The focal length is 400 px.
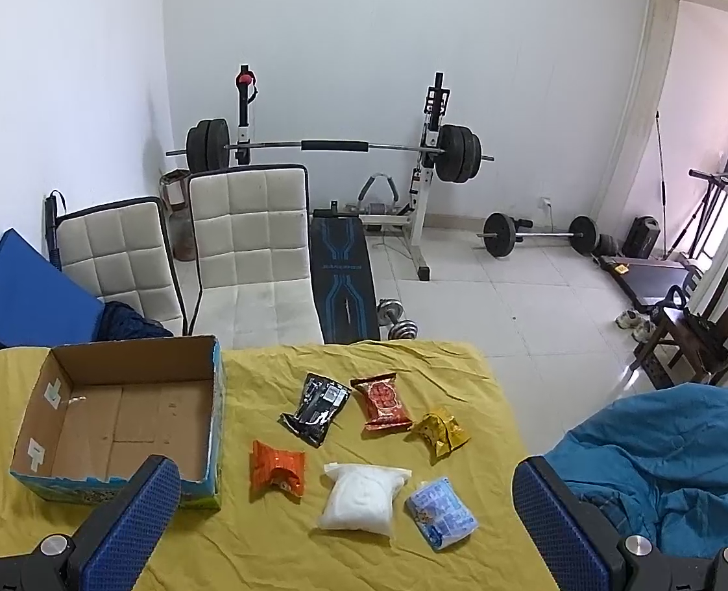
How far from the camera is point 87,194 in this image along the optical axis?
123.7cm

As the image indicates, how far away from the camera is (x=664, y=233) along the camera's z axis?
3046 millimetres

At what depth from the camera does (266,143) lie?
6.470 feet

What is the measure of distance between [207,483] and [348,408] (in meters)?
0.30

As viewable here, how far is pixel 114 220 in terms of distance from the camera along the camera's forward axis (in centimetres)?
105.6

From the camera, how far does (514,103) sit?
2248 mm

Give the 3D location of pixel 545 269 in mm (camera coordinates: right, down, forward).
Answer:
(1296, -211, 2661)

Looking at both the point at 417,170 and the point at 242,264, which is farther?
the point at 417,170

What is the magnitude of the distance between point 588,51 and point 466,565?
2870mm

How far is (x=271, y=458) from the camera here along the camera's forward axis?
564 mm

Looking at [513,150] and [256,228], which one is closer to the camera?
[256,228]

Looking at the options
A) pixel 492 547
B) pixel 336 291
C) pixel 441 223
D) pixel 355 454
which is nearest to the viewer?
pixel 492 547

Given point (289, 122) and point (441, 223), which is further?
point (441, 223)

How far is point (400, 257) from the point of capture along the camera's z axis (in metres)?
2.49

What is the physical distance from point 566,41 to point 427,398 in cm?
251.3

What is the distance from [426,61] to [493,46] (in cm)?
43.5

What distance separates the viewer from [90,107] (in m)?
1.16

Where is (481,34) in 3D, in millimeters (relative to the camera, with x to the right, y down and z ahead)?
(699, -1560, 1916)

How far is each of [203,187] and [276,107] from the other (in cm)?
113.0

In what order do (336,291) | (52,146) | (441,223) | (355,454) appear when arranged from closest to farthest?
1. (355,454)
2. (52,146)
3. (336,291)
4. (441,223)

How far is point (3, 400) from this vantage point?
21.77 inches

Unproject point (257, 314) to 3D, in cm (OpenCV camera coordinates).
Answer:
(-35.5, 6.0, 130.2)

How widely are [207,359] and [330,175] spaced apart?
1935 millimetres
